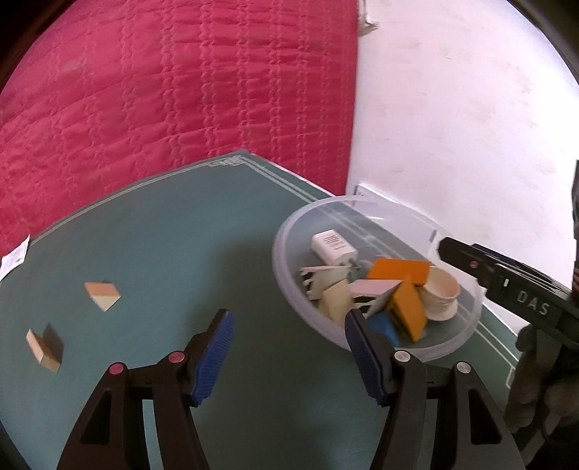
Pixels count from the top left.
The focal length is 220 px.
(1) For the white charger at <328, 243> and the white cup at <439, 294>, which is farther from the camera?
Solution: The white charger lies farther out.
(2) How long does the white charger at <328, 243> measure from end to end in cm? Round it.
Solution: Estimated 5 cm.
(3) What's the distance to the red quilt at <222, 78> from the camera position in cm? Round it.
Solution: Estimated at 42 cm.
